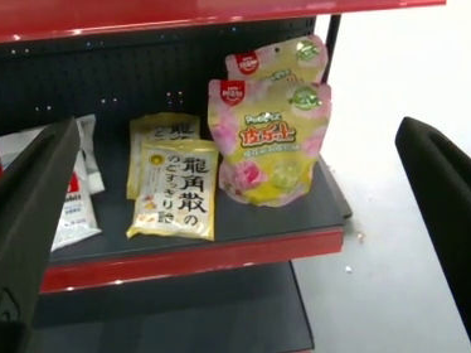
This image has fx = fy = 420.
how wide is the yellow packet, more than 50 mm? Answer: yes
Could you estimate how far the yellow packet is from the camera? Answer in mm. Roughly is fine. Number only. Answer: 691
